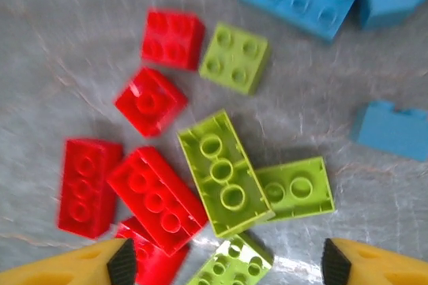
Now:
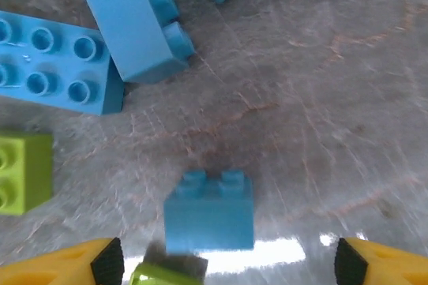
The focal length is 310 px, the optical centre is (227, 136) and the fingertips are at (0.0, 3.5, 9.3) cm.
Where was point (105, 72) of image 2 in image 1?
[347, 9]
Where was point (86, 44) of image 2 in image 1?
out of view
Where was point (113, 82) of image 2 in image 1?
[347, 19]
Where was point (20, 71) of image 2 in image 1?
out of view
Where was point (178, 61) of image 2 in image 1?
[406, 14]
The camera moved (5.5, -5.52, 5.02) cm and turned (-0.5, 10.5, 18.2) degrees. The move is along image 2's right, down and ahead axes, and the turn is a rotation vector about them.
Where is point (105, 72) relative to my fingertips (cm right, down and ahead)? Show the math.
In image 1: (347, 9)
Lens distortion: small
Without the rotation = (347, 9) rotated by (0.5, -10.5, -18.2) degrees = (243, -10)
Disparity in x = 243 - 105 = 138 px
Pixels from centre = 243 - 227 = 16 px
Depth = (focal length * move right - pixels from centre * move ahead) / disparity = (310 * 5.5 - 16 * 5.02) / 138 = (1705 - 80.32) / 138 = 1624.68 / 138 = 11.8 cm
Right of the camera = (x - centre x) * depth / focal length = (105 - 227) * 11.8 / 310 = -4.6 cm
Down from the camera = (y - centre y) * depth / focal length = (72 - 136) * 11.8 / 310 = -2.4 cm
From the fingertips = (right, down, depth) - fingertips = (-4.6, -2.4, 11.8) - (0.0, 3.5, 9.3) = (-4.6, -5.9, 2.5) cm
Is that point where the fingertips would close? no
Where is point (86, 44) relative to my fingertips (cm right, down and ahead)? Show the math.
In image 1: out of view, so can't triangulate
Depth by eye ≈ 11.4 cm
Right of the camera = (x - centre x) * depth / focal length = (86 - 227) * 11.4 / 310 = -5.2 cm
Down from the camera = (y - centre y) * depth / focal length = (44 - 136) * 11.4 / 310 = -3.4 cm
From the fingertips = (right, down, depth) - fingertips = (-5.2, -3.4, 11.4) - (0.0, 3.5, 9.3) = (-5.2, -6.9, 2.1) cm
Is that point where the fingertips would close? no
